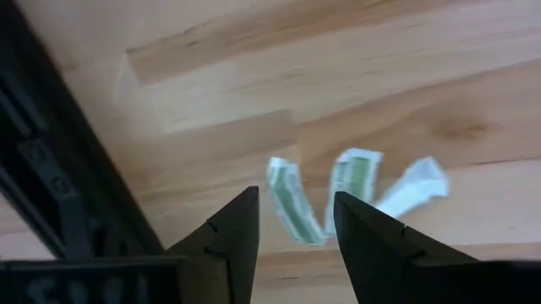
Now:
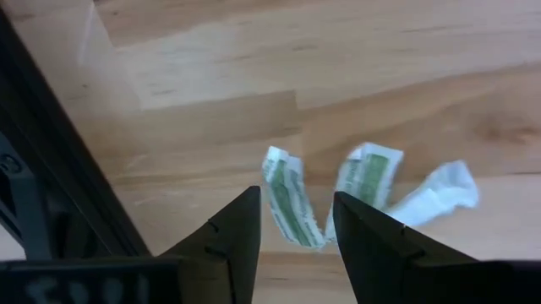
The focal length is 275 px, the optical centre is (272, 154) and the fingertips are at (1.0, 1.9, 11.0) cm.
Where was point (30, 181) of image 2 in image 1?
[75, 200]
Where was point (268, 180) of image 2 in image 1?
[272, 185]
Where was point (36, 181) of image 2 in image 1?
[81, 200]
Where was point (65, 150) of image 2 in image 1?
[101, 173]
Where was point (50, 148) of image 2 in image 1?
[89, 172]
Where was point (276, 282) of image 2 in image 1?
[285, 281]
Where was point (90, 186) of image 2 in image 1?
[120, 203]
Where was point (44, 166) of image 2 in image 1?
[85, 187]
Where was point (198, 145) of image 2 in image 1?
[211, 161]
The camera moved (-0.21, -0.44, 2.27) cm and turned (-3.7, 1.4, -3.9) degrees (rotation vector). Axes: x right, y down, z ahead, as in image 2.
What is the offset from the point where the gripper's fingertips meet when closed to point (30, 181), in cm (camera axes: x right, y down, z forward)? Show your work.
In image 1: (75, 200)
Lens distortion: small
With the camera's turn undone = (75, 200) rotated by (3.7, -1.4, 3.9) degrees = (64, 169)
Disparity in x = 64 - 30 = 34 px
Pixels from centre = 64 - 272 = -208 px
Depth = (focal length * move right - pixels from centre * move ahead) / disparity = (275 * (-0.21) - (-208) * 2.27) / 34 = (-57.75 - (-472.16)) / 34 = 414.41 / 34 = 12.2 cm
Right of the camera ~ -10.9 cm
Down from the camera ~ 1.2 cm
From the fingertips = (right, down, depth) - fingertips = (-10.9, 1.2, 12.2) - (1.0, 1.9, 11.0) = (-11.9, -0.7, 1.2) cm
Between the fingers? no
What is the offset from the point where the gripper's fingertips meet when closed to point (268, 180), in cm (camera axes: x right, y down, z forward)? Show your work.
In image 1: (272, 185)
Lens distortion: small
With the camera's turn undone = (272, 185) rotated by (3.7, -1.4, 3.9) degrees = (264, 167)
Disparity in y = 167 - 180 = -13 px
Pixels from centre = 167 - 154 = 13 px
Depth = (focal length * move down - pixels from centre * move ahead) / disparity = (275 * (-0.44) - 13 * 2.27) / (-13) = (-121 - 29.51) / (-13) = -150.51 / (-13) = 11.6 cm
Right of the camera = (x - centre x) * depth / focal length = (268 - 272) * 11.6 / 275 = -0.2 cm
Down from the camera = (y - centre y) * depth / focal length = (180 - 154) * 11.6 / 275 = 1.1 cm
From the fingertips = (right, down, depth) - fingertips = (-0.2, 1.1, 11.6) - (1.0, 1.9, 11.0) = (-1.2, -0.8, 0.6) cm
Between the fingers? maybe
